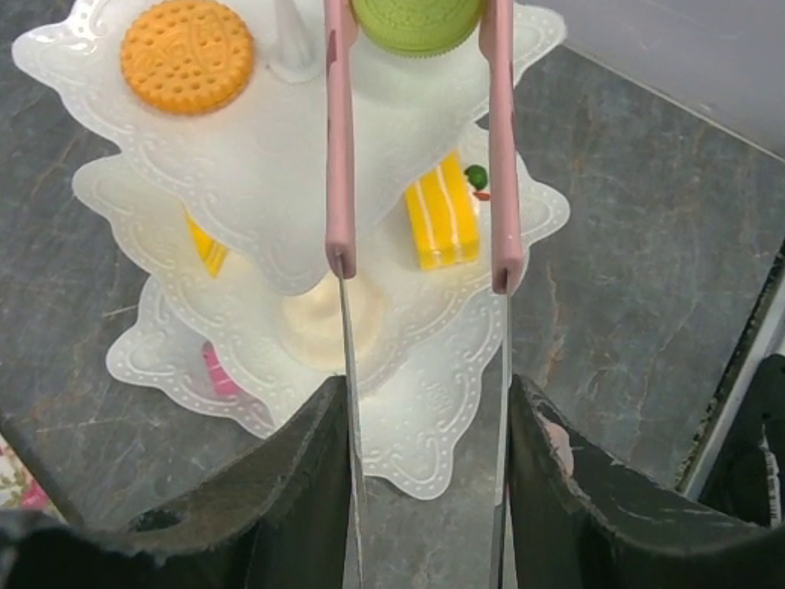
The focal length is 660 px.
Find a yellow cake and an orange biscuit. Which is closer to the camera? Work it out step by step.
Yellow cake: pixel (440, 194), depth ≈ 33.8 cm
Orange biscuit: pixel (186, 43), depth ≈ 23.5 cm
Compare the depths: 23.5 < 33.8
Closer to the camera: orange biscuit
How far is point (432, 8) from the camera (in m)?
0.19
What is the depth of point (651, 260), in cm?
51.0
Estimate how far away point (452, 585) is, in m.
0.43
